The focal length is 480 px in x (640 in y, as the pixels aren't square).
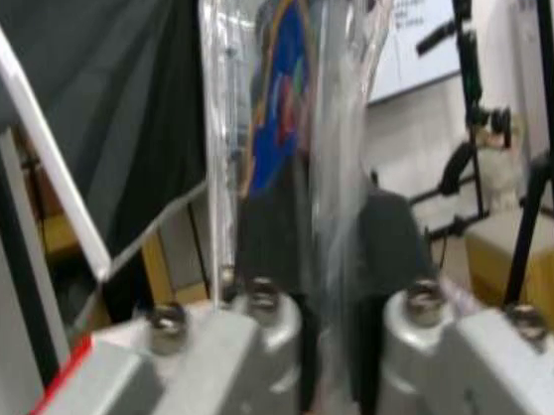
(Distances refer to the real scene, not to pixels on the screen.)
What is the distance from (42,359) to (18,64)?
0.74 metres

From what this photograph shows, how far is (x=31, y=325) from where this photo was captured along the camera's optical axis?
130.5cm

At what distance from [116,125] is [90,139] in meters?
0.05

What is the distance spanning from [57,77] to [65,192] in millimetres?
156

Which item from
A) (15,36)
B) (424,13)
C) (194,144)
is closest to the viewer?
(15,36)

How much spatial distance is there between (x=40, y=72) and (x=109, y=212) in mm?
225

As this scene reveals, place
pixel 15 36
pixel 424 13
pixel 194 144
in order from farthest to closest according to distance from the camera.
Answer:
1. pixel 424 13
2. pixel 194 144
3. pixel 15 36

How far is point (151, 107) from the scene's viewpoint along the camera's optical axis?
94.4 centimetres

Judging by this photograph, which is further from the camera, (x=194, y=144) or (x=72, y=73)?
(x=194, y=144)

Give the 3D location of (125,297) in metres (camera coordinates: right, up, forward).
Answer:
(-0.771, -0.343, 2.466)

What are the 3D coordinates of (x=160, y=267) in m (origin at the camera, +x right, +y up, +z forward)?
(-0.658, -0.254, 2.726)

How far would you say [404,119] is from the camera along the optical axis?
111.61 inches

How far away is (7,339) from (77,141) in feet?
2.10

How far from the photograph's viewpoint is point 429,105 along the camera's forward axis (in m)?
2.83

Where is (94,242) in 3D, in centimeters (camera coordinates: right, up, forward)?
(-33.0, -4.8, 87.1)

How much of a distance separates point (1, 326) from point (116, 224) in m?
0.58

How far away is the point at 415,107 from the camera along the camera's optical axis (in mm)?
2823

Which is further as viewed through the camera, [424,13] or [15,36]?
[424,13]

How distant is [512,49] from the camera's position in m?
2.61

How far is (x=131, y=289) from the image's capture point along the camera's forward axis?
248.5cm

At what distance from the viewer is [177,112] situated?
102.1 centimetres

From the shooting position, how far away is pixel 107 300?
8.097 feet

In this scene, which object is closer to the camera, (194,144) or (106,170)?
(106,170)
